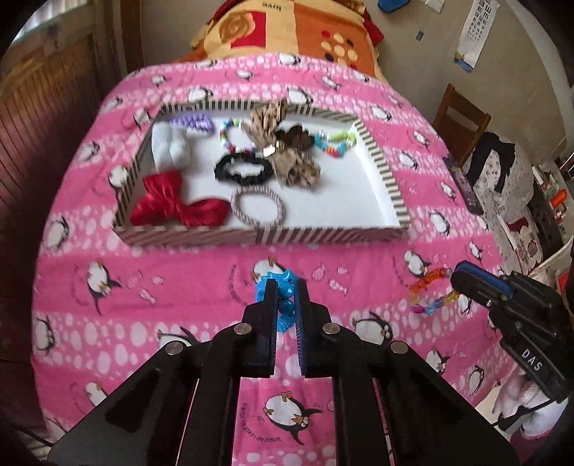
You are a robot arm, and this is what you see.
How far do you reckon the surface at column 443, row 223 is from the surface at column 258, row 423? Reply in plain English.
Going straight from the surface at column 443, row 223 to the surface at column 258, row 423 covers 392 mm.

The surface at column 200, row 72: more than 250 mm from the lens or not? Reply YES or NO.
YES

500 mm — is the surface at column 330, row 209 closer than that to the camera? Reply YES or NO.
YES

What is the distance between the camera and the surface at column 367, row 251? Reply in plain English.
From the lens, the surface at column 367, row 251 is about 252 mm away.

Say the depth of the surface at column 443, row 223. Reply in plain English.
From the lens, the surface at column 443, row 223 is about 311 mm away.

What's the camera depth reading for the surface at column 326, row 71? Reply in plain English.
The camera's distance to the surface at column 326, row 71 comes out to 414 mm.

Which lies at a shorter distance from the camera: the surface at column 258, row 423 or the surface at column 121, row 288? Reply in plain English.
The nearer to the camera, of the surface at column 258, row 423 and the surface at column 121, row 288, is the surface at column 258, row 423.

